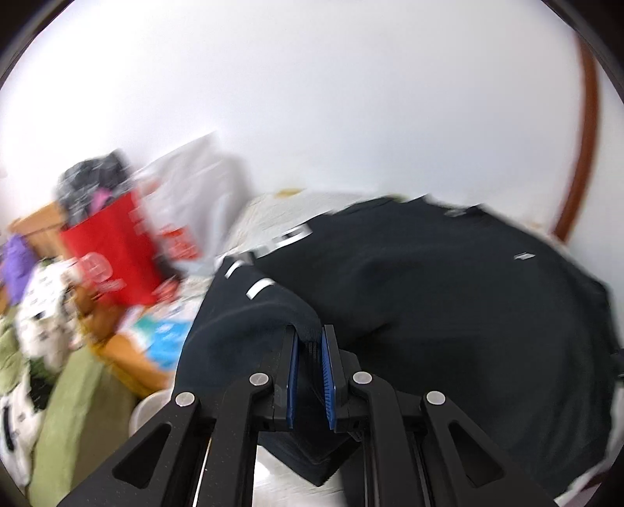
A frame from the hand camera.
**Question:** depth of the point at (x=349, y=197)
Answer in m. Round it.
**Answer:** The point at (x=349, y=197) lies at roughly 0.49 metres from the camera.

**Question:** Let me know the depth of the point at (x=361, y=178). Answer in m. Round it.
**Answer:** The estimated depth of the point at (x=361, y=178) from the camera is 0.50 metres.

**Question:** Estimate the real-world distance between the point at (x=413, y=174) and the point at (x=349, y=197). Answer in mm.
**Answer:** The Euclidean distance from the point at (x=413, y=174) to the point at (x=349, y=197) measures 162 millimetres.

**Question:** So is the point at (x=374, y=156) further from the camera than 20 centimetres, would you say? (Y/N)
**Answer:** Y

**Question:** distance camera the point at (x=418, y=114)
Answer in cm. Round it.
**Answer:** In this image, the depth of the point at (x=418, y=114) is roughly 38 centimetres.

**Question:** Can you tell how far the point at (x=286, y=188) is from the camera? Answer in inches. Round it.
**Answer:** Measured from the camera, the point at (x=286, y=188) is 21 inches away.

